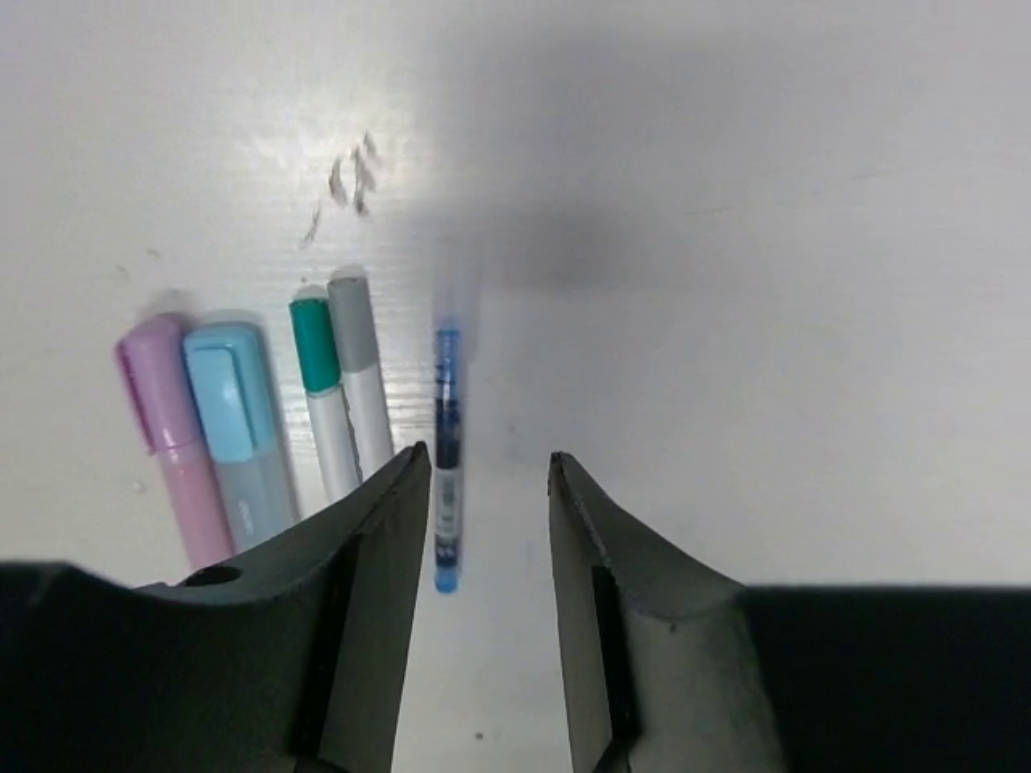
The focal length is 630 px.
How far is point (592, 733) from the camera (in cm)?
7.2
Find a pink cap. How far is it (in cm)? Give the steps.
Position in the image: (149, 355)
Endpoints: (144, 322), (175, 446)
Size in pixels = sqrt((175 - 144)^2 + (446 - 322)^2) = 128 px
True size ≈ 4.2 cm
Depth = focal length * true size / size in pixels = 630 * 4.2 / 128 = 20.7 cm
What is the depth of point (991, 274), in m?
0.233
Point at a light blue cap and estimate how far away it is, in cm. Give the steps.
Position in the image: (227, 366)
Endpoints: (219, 324), (246, 460)
Size in pixels = sqrt((246 - 219)^2 + (460 - 324)^2) = 139 px
True size ≈ 4.7 cm
Depth = focal length * true size / size in pixels = 630 * 4.7 / 139 = 21.3 cm
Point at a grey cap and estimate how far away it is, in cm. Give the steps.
Position in the image: (348, 290)
Endpoints: (345, 278), (360, 368)
Size in pixels = sqrt((360 - 345)^2 + (368 - 278)^2) = 91 px
True size ≈ 3.2 cm
Depth = focal length * true size / size in pixels = 630 * 3.2 / 91 = 22.2 cm
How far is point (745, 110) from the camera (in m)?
0.206
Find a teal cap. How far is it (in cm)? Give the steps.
Position in the image: (310, 313)
Endpoints: (306, 298), (324, 389)
Size in pixels = sqrt((324 - 306)^2 + (389 - 298)^2) = 93 px
True size ≈ 3.2 cm
Depth = focal length * true size / size in pixels = 630 * 3.2 / 93 = 21.7 cm
